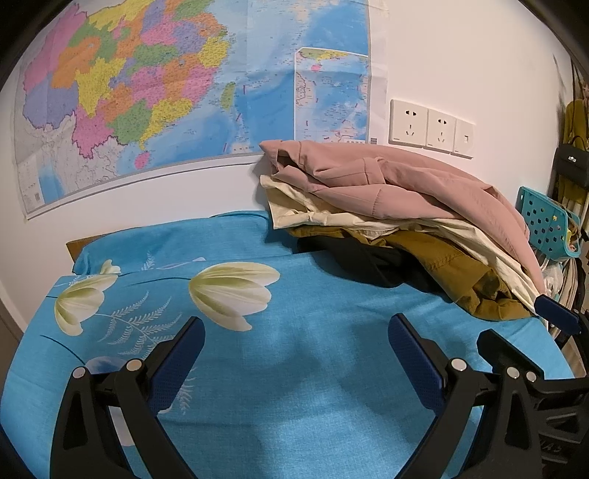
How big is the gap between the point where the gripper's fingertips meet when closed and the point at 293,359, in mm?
119

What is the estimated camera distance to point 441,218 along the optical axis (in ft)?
0.803

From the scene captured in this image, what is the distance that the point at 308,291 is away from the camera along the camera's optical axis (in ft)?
1.007

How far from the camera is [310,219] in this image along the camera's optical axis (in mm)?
310

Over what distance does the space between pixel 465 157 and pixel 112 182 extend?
74.0cm

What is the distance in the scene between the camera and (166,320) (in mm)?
258

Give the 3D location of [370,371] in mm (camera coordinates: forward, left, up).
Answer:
(205, -79, -120)

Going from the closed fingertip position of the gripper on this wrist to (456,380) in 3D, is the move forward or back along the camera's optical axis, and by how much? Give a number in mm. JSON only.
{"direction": "back", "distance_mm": 75}

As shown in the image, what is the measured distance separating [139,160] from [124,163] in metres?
0.036

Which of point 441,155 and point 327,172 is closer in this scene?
point 327,172

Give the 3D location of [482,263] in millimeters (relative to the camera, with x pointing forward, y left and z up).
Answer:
(225, -249, -10)

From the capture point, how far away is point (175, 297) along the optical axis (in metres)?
0.292

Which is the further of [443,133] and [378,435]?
[443,133]

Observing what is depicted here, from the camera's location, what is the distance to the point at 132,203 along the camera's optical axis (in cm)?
35.2

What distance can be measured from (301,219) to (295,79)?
23.0 centimetres

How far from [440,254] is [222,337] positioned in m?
0.293

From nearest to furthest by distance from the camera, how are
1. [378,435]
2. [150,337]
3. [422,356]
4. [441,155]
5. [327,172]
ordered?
[422,356]
[378,435]
[150,337]
[327,172]
[441,155]

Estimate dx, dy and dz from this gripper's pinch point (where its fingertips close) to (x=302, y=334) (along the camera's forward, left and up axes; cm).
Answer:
(12.0, -0.9, -5.5)

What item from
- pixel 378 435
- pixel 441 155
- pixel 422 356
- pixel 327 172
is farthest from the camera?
pixel 441 155

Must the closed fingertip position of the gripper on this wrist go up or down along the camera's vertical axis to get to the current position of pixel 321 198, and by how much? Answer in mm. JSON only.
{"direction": "up", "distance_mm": 115}

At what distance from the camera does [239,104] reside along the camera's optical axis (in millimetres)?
292

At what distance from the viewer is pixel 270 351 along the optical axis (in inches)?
9.11

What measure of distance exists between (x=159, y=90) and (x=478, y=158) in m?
0.669

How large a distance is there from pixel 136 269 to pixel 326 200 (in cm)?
40.3

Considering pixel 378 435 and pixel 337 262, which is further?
pixel 337 262

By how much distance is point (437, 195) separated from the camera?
0.234m

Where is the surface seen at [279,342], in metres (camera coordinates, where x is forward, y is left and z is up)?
(0.241, 0.017, -0.097)
